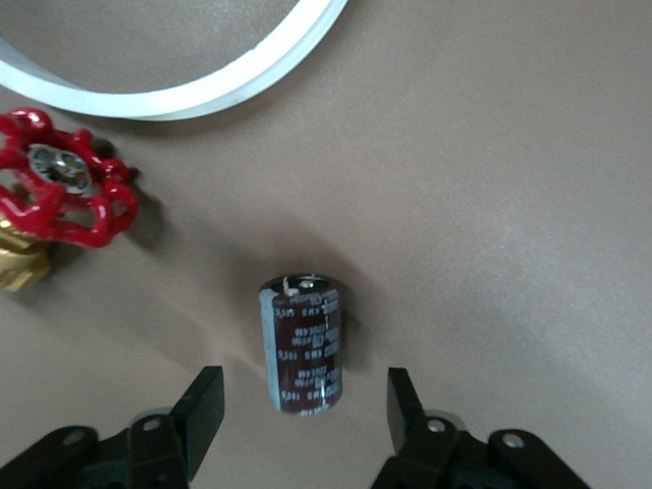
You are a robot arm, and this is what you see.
> How much is the distance from the electrolytic capacitor at (304, 343) to the spot at pixel (76, 259)?
a) 10.1 centimetres
b) 53.4 centimetres
c) 30.7 centimetres
d) 17.6 centimetres
a)
> From this vantage point, how far off is the electrolytic capacitor at (304, 343)?
a) 28.8 centimetres
b) 14.0 centimetres
b)
> In this picture, how far from the camera is the spot at pixel (213, 303)?
a) 16.5 centimetres
b) 8.5 centimetres
a)
> Tell me the distance from the viewpoint to the spot at pixel (76, 259).
a) 46.8 centimetres
b) 27.4 centimetres
c) 79.9 centimetres
d) 16.1 centimetres
d)
> What's the distance to the spot at pixel (533, 110) from the camera position?
a) 14.6 centimetres
b) 25.2 centimetres
a)
